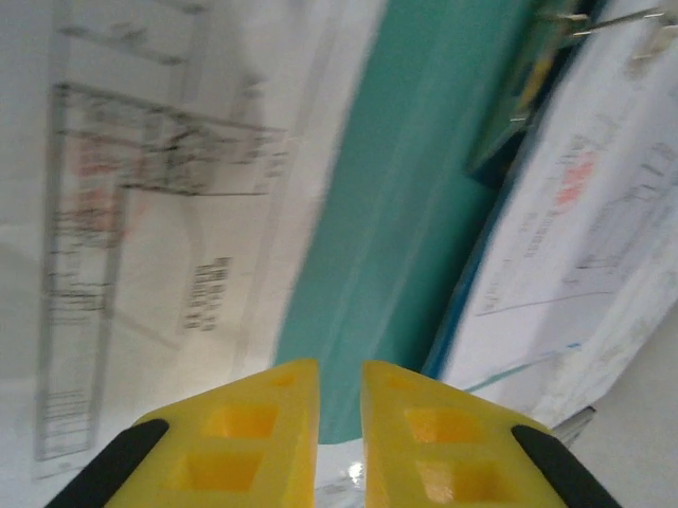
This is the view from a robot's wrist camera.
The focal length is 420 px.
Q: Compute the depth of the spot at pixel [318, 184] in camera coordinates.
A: around 8.7 cm
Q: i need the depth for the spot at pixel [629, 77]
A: around 13.5 cm
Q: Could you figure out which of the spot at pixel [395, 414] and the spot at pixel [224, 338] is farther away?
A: the spot at pixel [224, 338]
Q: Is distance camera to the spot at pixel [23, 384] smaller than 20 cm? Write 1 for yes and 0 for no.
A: 1
